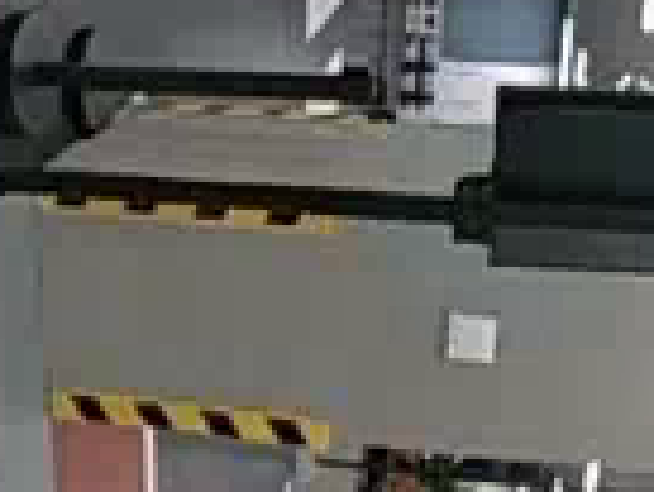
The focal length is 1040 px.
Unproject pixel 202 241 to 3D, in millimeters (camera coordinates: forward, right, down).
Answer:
(2711, -324, -17)

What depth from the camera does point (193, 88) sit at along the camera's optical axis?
2.554 m

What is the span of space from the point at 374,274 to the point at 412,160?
0.441 meters

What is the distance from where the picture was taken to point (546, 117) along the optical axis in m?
1.809

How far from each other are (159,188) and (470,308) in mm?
1094

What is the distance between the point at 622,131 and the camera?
5.869 ft

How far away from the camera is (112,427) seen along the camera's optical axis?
329.3 centimetres

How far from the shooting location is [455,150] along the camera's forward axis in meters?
3.039

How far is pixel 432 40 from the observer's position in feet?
42.394

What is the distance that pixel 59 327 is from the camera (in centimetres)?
285.8

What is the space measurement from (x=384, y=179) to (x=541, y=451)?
2.739ft

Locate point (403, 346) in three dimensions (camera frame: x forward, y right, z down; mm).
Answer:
(2742, 199, 257)

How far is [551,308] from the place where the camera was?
265.0cm

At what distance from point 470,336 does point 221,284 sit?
66.2cm

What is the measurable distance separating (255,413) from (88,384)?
1.552 feet

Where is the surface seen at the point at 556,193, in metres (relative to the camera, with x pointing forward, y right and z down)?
(1.785, 0.395, -0.094)

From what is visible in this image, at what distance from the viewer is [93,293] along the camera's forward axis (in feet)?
9.217
